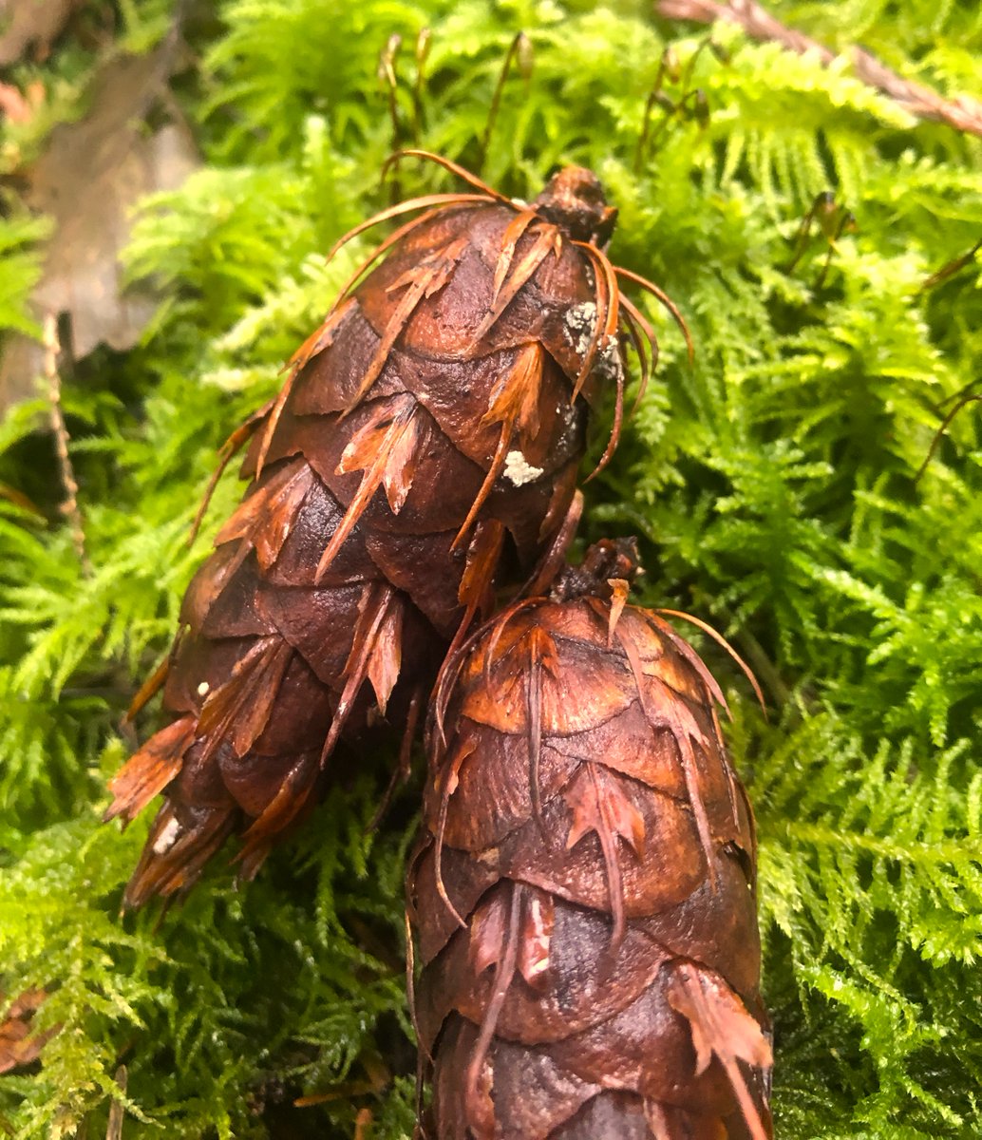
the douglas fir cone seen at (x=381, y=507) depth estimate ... 7 cm
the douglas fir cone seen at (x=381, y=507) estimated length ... 6 cm
